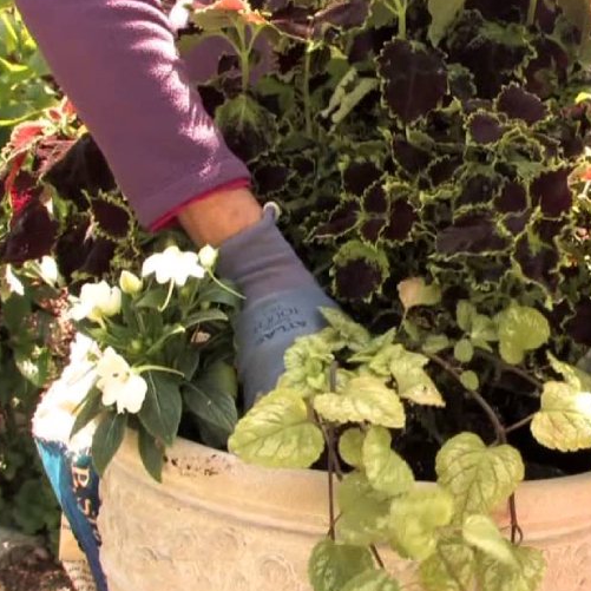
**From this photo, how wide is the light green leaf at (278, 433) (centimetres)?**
6.2 centimetres

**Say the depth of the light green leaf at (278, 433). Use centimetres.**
149.4 centimetres

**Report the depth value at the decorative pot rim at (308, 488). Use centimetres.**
153.6 centimetres

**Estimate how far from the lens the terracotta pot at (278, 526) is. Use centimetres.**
154.9 centimetres

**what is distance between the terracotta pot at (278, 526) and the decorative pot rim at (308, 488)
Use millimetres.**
39 millimetres

